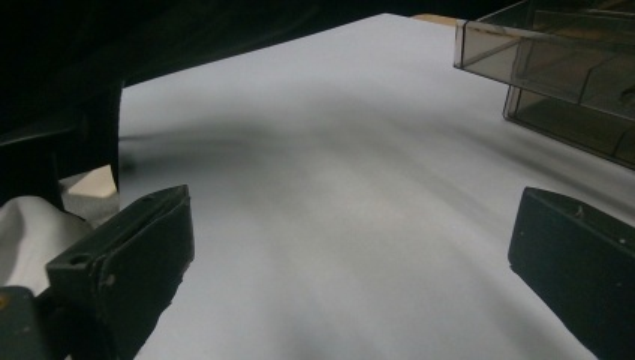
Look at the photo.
Pixel (471, 288) to pixel (484, 254), how far (cm)? Tell me briefly.
2.5 cm or so.

Pixel (399, 338) to pixel (225, 143), how far (cm)? Tell me briefly.
23.5 cm or so.

Pixel (553, 315) to pixel (559, 200), how far (cm)? Tell me briefly.
10.3 cm or so.

In this picture, how far from the camera is pixel (225, 143) (cm)? Tell me briefly.
Looks like 31.6 cm.

Tell me which of pixel (559, 200) and pixel (399, 338) is more distant from the lens. Answer in a sentence.
Pixel (399, 338) sits farther back.

Which sits in front relative to the camera, pixel (553, 315) or pixel (482, 84)? Tell me briefly.
pixel (553, 315)

Distance from camera to pixel (484, 254): does it exceed 8 cm?
Yes.

At what distance from the camera does pixel (471, 288) appear (cm)? Answer in a sentence.
That's 16.4 cm.

